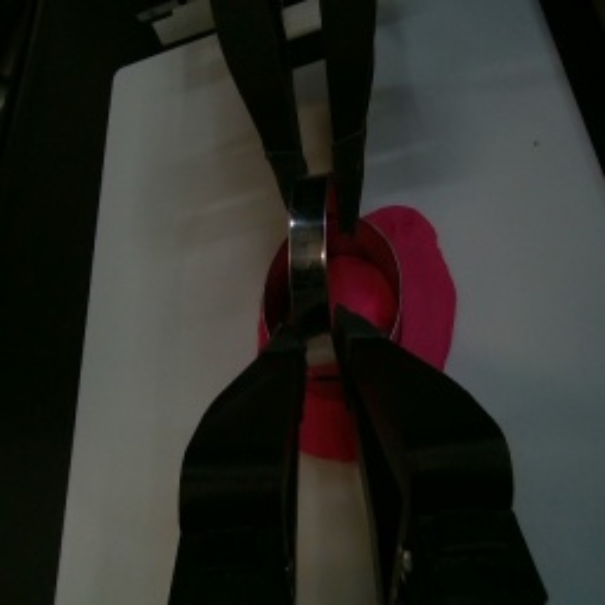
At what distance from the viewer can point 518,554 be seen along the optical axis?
0.07 m

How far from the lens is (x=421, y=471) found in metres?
0.07

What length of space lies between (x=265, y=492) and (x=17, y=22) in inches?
11.86

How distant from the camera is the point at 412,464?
0.232 feet

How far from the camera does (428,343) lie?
5.77 inches

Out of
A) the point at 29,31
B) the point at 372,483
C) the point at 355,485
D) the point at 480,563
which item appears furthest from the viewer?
the point at 29,31

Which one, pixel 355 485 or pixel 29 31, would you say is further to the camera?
pixel 29 31

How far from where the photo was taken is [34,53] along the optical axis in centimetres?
23.5

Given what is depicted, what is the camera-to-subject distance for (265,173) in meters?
0.19

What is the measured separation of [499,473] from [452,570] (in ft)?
0.06

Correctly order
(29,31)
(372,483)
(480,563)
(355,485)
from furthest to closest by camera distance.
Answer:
1. (29,31)
2. (355,485)
3. (372,483)
4. (480,563)

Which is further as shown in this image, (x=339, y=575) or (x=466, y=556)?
(x=339, y=575)

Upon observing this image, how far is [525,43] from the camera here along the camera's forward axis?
0.570ft

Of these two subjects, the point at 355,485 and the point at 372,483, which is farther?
the point at 355,485

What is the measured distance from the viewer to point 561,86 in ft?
0.54

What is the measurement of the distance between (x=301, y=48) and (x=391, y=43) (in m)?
0.05

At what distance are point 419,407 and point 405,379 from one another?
12mm

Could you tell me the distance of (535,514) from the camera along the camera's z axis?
13.0 cm

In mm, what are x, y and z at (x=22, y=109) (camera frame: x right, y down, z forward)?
(-171, -89, 226)

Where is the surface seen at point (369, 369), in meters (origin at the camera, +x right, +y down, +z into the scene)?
(0.019, 0.014, 0.103)

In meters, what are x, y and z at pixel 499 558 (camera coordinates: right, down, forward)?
(0.035, 0.034, 0.065)

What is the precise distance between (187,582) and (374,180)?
0.478 feet
